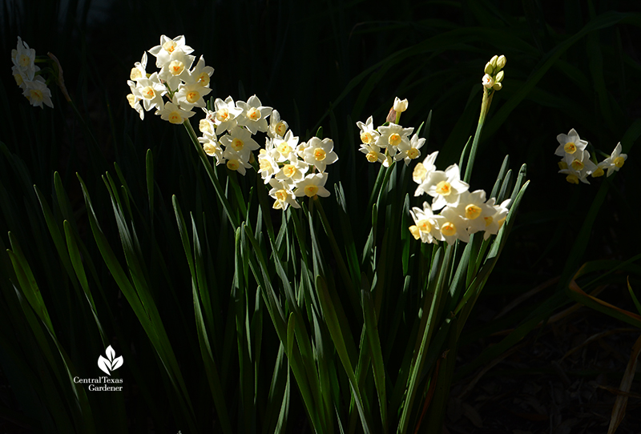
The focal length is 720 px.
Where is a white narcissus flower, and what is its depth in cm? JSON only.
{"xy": [445, 186], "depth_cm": 64.5}
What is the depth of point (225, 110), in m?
0.76
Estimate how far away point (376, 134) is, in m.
0.77
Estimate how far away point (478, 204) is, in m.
0.64
